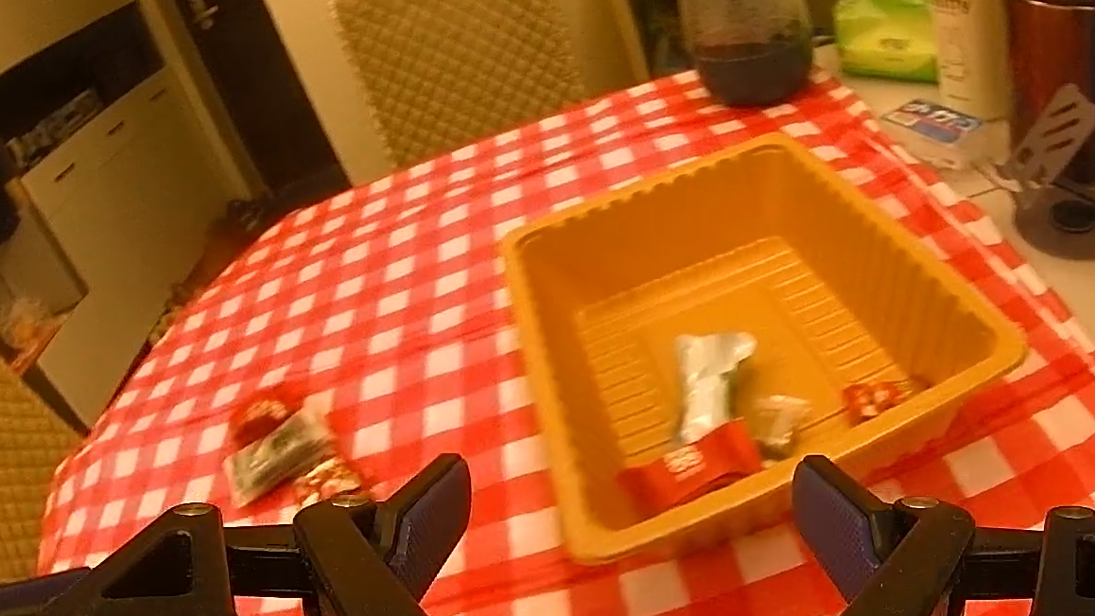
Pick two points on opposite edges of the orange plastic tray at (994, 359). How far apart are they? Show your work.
Real size: about 21.6 cm
Opposite edges: (535, 414), (949, 263)
Size in pixels = sqrt((949 - 535)^2 + (414 - 263)^2) = 441 px
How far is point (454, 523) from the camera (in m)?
0.12
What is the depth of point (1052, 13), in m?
0.39
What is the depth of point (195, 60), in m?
2.72
